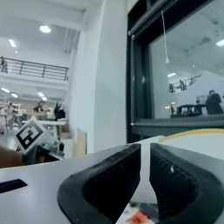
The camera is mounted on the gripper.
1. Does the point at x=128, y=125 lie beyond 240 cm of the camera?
no
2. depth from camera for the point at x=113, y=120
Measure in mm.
approximately 981 mm
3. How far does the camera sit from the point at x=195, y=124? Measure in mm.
approximately 480 mm
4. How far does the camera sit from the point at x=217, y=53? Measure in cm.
approximately 47.4 cm
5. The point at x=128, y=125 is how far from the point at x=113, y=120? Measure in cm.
approximately 12.7 cm
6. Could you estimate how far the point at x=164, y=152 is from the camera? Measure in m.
approximately 0.092 m
